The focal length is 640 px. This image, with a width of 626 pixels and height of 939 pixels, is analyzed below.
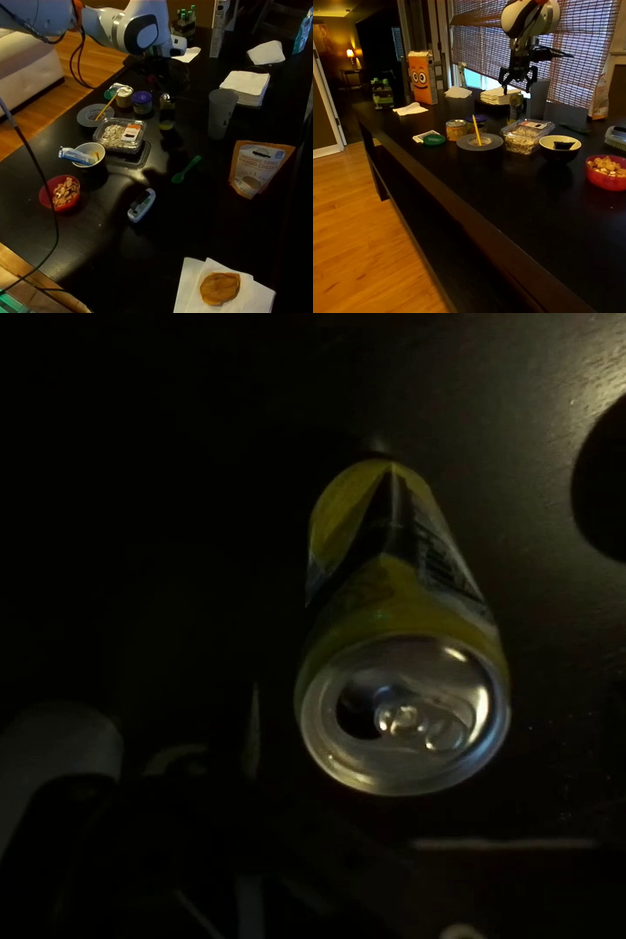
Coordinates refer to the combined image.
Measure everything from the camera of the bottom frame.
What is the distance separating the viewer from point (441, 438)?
26.9 centimetres

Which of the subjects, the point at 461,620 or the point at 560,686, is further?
the point at 560,686

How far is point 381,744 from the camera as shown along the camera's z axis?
0.17 metres

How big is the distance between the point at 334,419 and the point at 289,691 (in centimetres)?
13.9

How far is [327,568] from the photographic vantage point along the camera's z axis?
0.693ft

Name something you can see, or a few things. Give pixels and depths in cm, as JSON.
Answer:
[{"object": "yellow can", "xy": [388, 591], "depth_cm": 16.7}]

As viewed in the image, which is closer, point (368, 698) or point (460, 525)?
point (368, 698)

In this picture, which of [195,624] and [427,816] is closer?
[195,624]

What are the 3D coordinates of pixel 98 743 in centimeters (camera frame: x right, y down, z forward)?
(-10.6, 5.9, 31.6)

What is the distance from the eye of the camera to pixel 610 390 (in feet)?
0.86

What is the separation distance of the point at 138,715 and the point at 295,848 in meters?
0.27

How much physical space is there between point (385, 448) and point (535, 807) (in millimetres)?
232

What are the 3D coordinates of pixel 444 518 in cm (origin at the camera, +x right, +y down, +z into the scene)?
(5.3, -4.3, 25.9)

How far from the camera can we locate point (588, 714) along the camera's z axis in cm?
34.2

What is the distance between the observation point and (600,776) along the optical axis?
1.194ft

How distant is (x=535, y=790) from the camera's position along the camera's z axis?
36.8 cm

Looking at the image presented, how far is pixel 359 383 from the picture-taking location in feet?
0.85

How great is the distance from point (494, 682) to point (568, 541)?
16.0 cm
